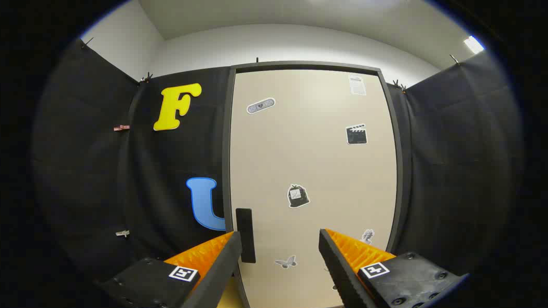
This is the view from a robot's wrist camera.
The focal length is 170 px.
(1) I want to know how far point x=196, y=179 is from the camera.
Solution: 27.5 in
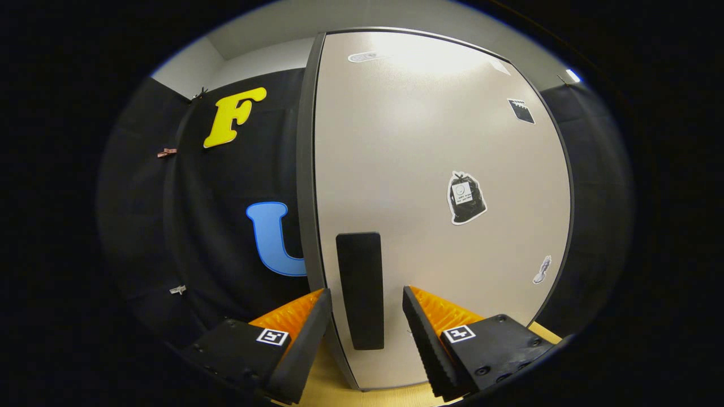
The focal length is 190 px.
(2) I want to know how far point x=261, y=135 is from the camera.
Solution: 20.0 in
